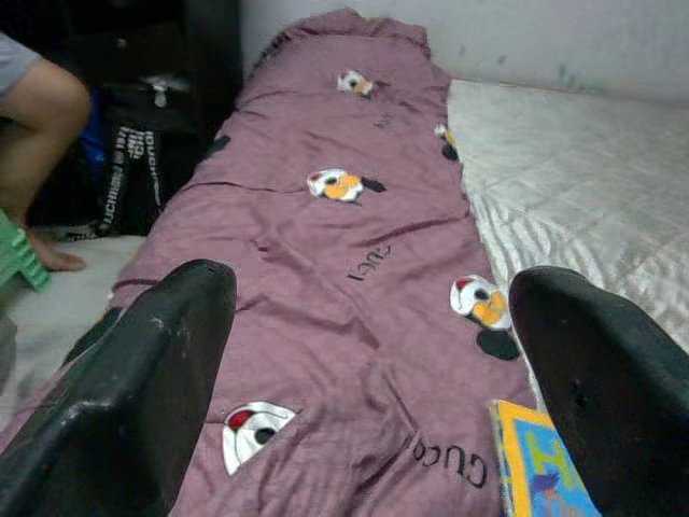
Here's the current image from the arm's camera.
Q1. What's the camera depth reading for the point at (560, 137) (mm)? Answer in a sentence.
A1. The point at (560, 137) is at a depth of 1053 millimeters.

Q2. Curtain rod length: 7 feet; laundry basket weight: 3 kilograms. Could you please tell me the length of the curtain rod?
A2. 7 feet

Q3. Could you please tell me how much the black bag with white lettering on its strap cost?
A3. Sorry, the photo can't show its price.

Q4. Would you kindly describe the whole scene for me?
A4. A mauve fabric with cartoon faces and lettering is spread lengthwise over a bed or mattress, beside a pale quilted surface near a light wall. On the left, a person's bare leg is visible near a dark bag and dark furniture. Two dark gripper fingers reach in from the lower corners, and a colourful item with a yellow border lies by the right one.

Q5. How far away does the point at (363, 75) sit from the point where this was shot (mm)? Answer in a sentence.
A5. Measured from the camera, the point at (363, 75) is 1113 millimeters away.

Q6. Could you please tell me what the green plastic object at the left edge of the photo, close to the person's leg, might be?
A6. It looks like part of a plastic stool.

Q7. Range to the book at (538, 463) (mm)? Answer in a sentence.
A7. The range from the camera to the book at (538, 463) is 384 millimeters.

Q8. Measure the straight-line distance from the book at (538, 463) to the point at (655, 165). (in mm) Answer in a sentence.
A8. distance from the book at (538, 463) to the point at (655, 165) is roughly 871 millimeters

